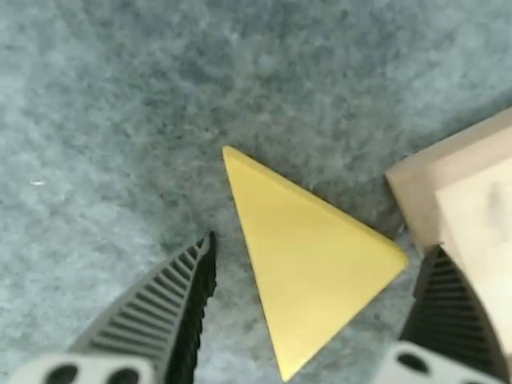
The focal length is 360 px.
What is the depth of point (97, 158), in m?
0.113
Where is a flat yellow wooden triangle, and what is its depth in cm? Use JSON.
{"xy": [308, 257], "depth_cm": 11.9}
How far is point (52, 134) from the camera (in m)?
0.110
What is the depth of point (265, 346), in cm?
15.0
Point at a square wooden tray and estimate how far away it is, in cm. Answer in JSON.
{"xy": [453, 173], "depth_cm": 10.7}
